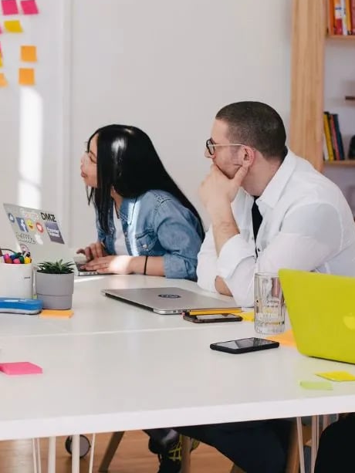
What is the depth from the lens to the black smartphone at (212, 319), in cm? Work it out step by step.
Edges: (183, 318), (242, 318)
Physical size parallel to the image plane ≈ 12.7 cm
Apparent size = 242 − 183 = 59 px
Focal length ≈ 1050 px
Depth = focal length × physical size / apparent size = 1050 × 12.7 / 59 = 226.0 cm
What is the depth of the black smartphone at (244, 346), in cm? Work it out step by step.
Edges: (213, 350), (275, 341)
Physical size parallel to the image plane ≈ 11.4 cm
Apparent size = √((275 − 213)² + (350 − 341)²) = 63 px
Depth = focal length × physical size / apparent size = 1050 × 11.4 / 63 = 190.0 cm
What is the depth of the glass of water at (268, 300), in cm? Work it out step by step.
Edges: (270, 273), (270, 335)
Physical size parallel to the image plane ≈ 12.5 cm
Apparent size = 335 − 273 = 62 px
Depth = focal length × physical size / apparent size = 1050 × 12.5 / 62 = 211.7 cm
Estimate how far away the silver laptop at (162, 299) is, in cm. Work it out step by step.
Edges: (102, 290), (238, 308)
Physical size parallel to the image plane ≈ 32.7 cm
Apparent size = √((238 − 102)² + (308 − 290)²) = 137 px
Depth = focal length × physical size / apparent size = 1050 × 32.7 / 137 = 250.6 cm
